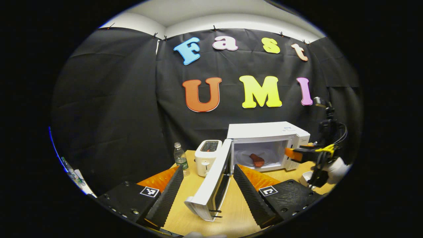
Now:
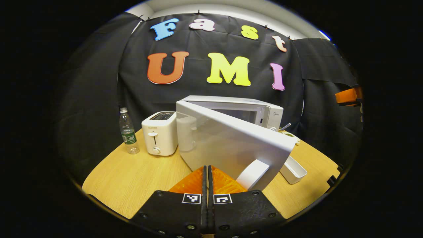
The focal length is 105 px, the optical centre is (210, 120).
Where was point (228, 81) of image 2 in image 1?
[261, 104]
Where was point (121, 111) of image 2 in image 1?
[175, 145]
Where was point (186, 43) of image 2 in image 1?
[215, 67]
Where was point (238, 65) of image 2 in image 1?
[269, 86]
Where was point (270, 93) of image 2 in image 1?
[300, 110]
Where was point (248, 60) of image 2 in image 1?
[276, 79]
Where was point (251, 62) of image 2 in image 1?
[279, 80]
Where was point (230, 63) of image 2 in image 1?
[261, 85]
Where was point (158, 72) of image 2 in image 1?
[196, 100]
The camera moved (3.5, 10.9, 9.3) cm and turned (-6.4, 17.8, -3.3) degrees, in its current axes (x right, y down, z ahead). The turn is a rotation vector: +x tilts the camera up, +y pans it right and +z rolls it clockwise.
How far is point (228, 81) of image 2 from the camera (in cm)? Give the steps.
Match in image 1: (261, 104)
Lens distortion: too large to triangulate
Estimated depth ≈ 72.5 cm
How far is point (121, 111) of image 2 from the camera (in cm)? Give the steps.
Match in image 1: (175, 145)
Lens distortion: too large to triangulate
Estimated depth ≈ 28.9 cm
